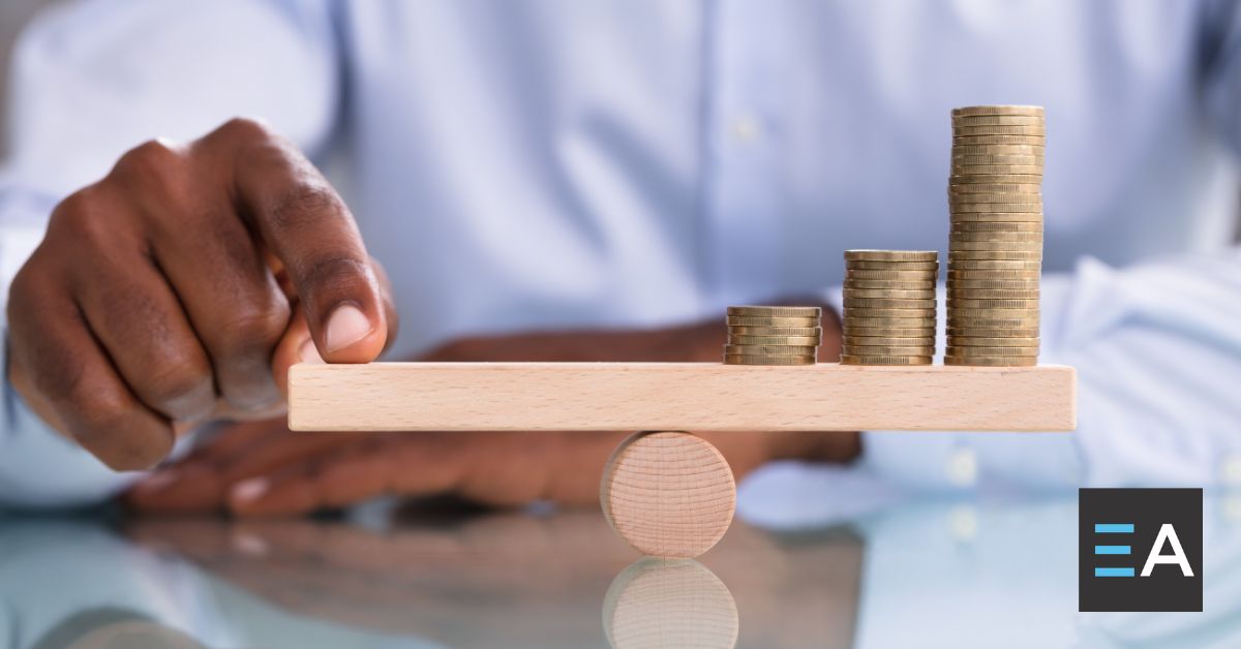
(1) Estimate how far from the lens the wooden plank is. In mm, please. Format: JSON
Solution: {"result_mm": 425}
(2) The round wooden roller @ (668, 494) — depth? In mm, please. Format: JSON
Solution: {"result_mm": 431}
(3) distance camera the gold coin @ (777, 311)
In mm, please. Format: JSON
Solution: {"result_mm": 432}
